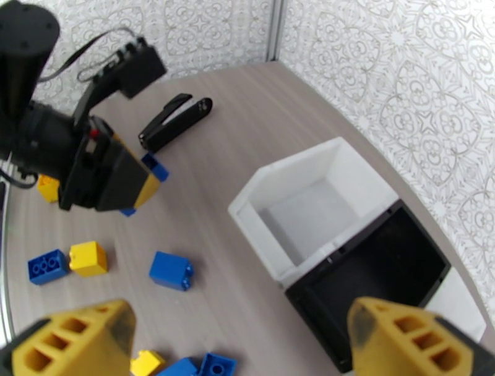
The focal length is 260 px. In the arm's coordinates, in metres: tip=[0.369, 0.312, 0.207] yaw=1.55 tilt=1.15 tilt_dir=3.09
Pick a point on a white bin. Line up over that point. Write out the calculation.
White bin: pixel (315, 210)
Going straight down, the gripper lands at: (235, 346)
Error right in the picture: about 0.111 m
Error up in the picture: about 0.183 m
Picture right, in the arm's axes = (cos(yaw), sin(yaw)) = (cos(1.55), sin(1.55)) = (0.021, 1.000)
Picture up, in the arm's axes = (-sin(yaw), cos(yaw)) = (-1.000, 0.021)
Move = error right * picture right + error up * picture up = 0.111 * (0.021, 1.000) + 0.183 * (-1.000, 0.021) = (-0.181, 0.115) m
Goal = tip + move = (0.369, 0.312) + (-0.181, 0.115) = (0.188, 0.427) m
Distance to move = sqrt((-0.181)^2 + 0.115^2) = 0.214 m
Lined up to begin with (within 0.02 m)? 0.214 >= 0.02, so no
